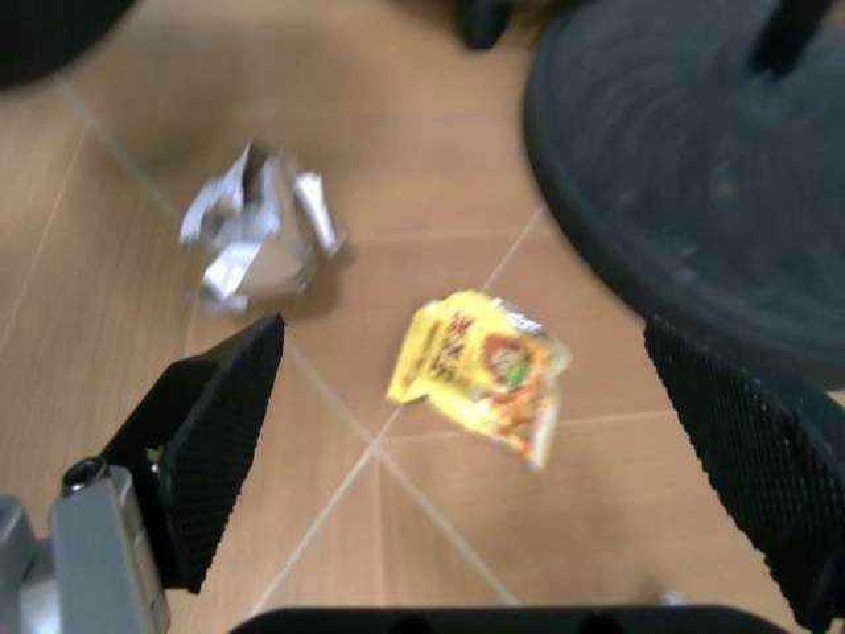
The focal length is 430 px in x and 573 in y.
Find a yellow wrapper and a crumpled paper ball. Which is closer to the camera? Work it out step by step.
Yellow wrapper: at (482, 371), depth ≈ 34.0 cm
Crumpled paper ball: at (256, 238), depth ≈ 30.3 cm
Compare the depths: 30.3 < 34.0
Answer: crumpled paper ball
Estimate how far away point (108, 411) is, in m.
0.32
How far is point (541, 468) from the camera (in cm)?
31.8
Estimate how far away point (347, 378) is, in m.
0.34
